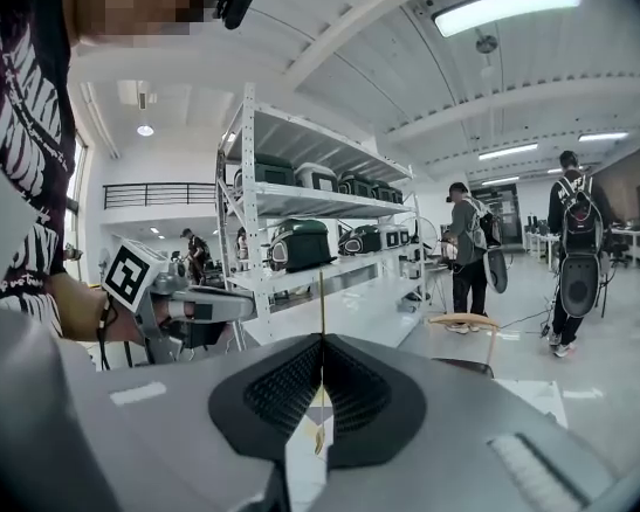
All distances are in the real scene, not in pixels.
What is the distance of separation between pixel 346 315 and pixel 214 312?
1126 mm

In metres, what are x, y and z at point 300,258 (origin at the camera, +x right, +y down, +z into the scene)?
(-0.101, 0.015, 0.887)

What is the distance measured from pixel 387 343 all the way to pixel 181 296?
1618 mm

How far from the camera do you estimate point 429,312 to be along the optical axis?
2.12 metres

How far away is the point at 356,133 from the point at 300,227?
81.24 inches

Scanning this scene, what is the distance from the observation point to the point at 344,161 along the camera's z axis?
1383 mm

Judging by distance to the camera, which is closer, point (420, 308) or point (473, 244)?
point (473, 244)

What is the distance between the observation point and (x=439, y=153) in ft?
10.12

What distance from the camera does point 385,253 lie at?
4.551 ft

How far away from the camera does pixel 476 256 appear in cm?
144.9

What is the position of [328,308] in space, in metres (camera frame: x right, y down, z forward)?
(0.063, 0.416, 1.377)

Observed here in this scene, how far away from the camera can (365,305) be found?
135.2 centimetres

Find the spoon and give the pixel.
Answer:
(323, 303)

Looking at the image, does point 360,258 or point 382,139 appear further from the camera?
point 382,139

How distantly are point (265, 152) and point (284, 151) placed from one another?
0.14m

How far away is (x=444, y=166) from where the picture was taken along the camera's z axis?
3.62 meters

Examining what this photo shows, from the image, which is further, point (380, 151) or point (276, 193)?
point (380, 151)

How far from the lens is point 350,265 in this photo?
3.364 ft
